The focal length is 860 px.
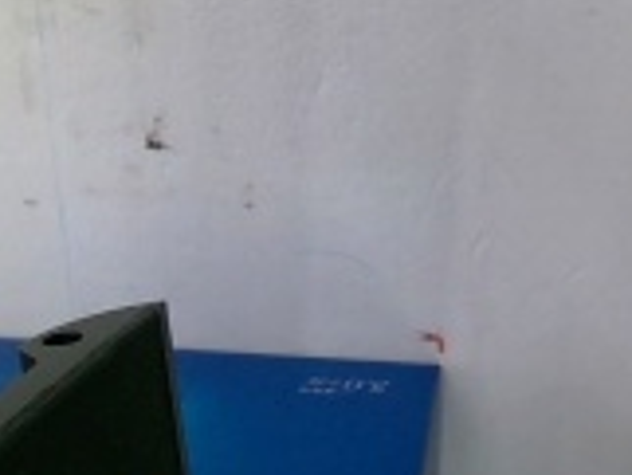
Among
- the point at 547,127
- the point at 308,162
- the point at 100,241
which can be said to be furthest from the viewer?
the point at 100,241

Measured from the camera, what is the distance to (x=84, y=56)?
1.172ft

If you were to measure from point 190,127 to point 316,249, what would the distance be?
0.219ft

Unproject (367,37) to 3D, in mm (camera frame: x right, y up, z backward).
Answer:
(21, 75, -335)

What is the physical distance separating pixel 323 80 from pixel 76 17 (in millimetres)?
94

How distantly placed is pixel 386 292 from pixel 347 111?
0.074 m

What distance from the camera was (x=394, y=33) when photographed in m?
0.332

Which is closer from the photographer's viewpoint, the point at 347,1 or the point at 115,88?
the point at 347,1

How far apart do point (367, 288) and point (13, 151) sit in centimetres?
14.7

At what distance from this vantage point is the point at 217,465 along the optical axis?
0.907ft

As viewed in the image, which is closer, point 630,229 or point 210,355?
point 630,229

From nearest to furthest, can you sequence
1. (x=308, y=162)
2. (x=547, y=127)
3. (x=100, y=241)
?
1. (x=547, y=127)
2. (x=308, y=162)
3. (x=100, y=241)

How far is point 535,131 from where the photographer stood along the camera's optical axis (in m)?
0.329

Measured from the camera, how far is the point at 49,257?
37.8 centimetres

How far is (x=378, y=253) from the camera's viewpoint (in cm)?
35.2

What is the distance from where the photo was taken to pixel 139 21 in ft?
1.149

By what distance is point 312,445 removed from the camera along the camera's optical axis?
0.288 m

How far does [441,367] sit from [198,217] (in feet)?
0.380

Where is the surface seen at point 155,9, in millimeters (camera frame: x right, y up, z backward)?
(-57, 84, -348)

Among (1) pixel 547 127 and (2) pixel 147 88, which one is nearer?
(1) pixel 547 127

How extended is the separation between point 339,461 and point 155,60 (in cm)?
17.1

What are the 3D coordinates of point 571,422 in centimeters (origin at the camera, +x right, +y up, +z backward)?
(10.9, -8.0, -35.2)

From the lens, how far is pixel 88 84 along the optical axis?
14.14 inches
